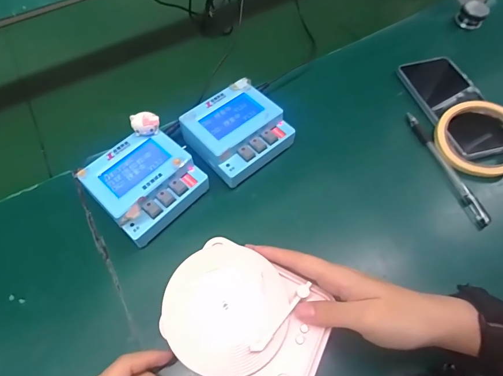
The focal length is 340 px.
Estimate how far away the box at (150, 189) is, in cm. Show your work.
Edges: (109, 214), (184, 148)
Real size parallel to the image plane ~ 11.0 cm
Size in pixels = sqrt((184 - 109)**2 + (214 - 148)**2) = 100 px
Depth = focal length * real size / size in pixels = 340 * 11.0 / 100 = 37.4 cm
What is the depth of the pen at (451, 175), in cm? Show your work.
Edges: (407, 113), (486, 226)
Real size parallel to the image plane ~ 16.1 cm
Size in pixels = sqrt((486 - 407)**2 + (226 - 113)**2) = 138 px
Depth = focal length * real size / size in pixels = 340 * 16.1 / 138 = 39.7 cm
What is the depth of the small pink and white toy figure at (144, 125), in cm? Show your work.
Edges: (130, 122), (159, 122)
Real size parallel to the image plane ~ 3.3 cm
Size in pixels = 159 - 130 = 29 px
Depth = focal length * real size / size in pixels = 340 * 3.3 / 29 = 38.7 cm
